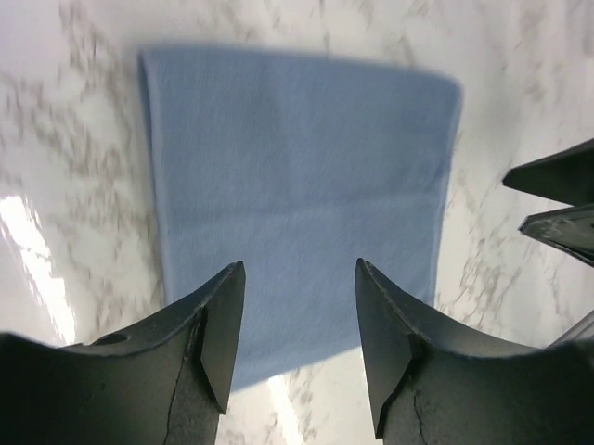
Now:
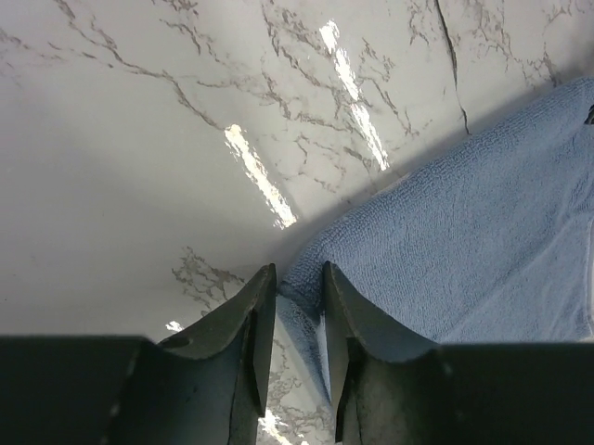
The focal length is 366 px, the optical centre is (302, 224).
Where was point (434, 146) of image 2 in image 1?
[297, 50]
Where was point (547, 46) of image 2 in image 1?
[404, 33]
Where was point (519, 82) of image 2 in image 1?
[378, 46]
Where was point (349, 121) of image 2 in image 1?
out of view
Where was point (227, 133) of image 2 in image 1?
out of view
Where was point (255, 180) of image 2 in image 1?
out of view
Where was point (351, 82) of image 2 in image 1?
out of view
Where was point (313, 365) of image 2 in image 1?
[149, 163]
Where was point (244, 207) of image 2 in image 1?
out of view
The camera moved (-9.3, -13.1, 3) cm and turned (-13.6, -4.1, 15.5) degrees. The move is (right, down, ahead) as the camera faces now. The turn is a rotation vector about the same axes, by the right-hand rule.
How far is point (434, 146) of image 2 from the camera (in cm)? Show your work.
Match in image 1: (297, 50)
Lens distortion: small
With the camera's turn undone = (297, 50) rotated by (13.6, 4.1, -15.5) degrees = (258, -65)
Disparity in y = -65 - 146 = -211 px
Pixels from centre = -65 - 224 = -289 px
Depth = (focal length * move down - pixels from centre * move ahead) / disparity = (366 * (-13.1) - (-289) * 3) / (-211) = (-4794.6 - (-867)) / (-211) = -3927.6 / (-211) = 18.6 cm
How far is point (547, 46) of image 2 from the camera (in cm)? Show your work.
Match in image 1: (404, 33)
Lens distortion: small
With the camera's turn undone = (404, 33) rotated by (13.6, 4.1, -15.5) degrees = (375, -131)
Disparity in y = -131 - 46 = -177 px
Pixels from centre = -131 - 224 = -355 px
Depth = (focal length * move down - pixels from centre * move ahead) / disparity = (366 * (-13.1) - (-355) * 3) / (-177) = (-4794.6 - (-1065)) / (-177) = -3729.6 / (-177) = 21.1 cm
